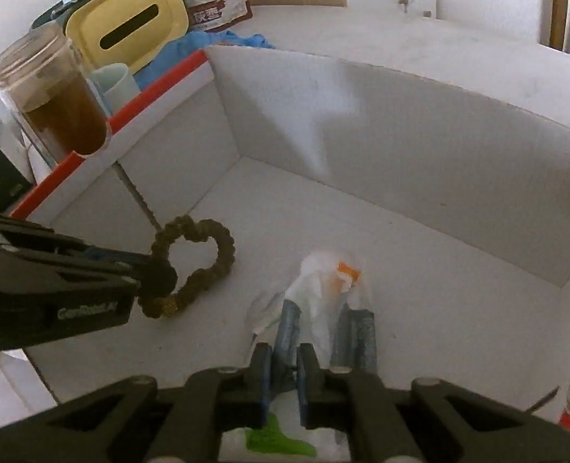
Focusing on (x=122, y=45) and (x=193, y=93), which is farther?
(x=122, y=45)

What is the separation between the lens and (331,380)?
0.311 ft

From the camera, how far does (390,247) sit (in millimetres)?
259

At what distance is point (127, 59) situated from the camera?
1.515 feet

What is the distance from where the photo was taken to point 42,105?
8.80 inches

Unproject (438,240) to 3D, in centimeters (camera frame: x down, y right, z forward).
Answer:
(0.5, 10.1, 25.3)

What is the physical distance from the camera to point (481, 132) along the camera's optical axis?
0.602 feet

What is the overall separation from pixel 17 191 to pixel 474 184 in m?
0.461

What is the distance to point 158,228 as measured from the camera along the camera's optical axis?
298mm

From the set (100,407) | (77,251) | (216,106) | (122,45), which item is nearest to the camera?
(100,407)

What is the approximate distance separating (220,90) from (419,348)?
0.230 meters

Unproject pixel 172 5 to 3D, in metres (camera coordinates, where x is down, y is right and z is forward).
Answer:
(-0.318, -0.156, 0.482)

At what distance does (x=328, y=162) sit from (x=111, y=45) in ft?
1.138

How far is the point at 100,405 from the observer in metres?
0.073

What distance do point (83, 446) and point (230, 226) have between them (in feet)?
0.818

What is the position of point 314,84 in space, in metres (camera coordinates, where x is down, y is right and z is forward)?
(-0.091, 0.018, 0.237)

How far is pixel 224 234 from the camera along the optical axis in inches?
10.18

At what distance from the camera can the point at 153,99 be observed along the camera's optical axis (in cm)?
25.1

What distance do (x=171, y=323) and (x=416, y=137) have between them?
0.642ft

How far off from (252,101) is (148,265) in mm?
145

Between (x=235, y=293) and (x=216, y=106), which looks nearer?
(x=235, y=293)

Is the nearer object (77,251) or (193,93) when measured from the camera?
(77,251)

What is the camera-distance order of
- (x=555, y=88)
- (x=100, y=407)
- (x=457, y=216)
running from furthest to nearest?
(x=555, y=88), (x=457, y=216), (x=100, y=407)
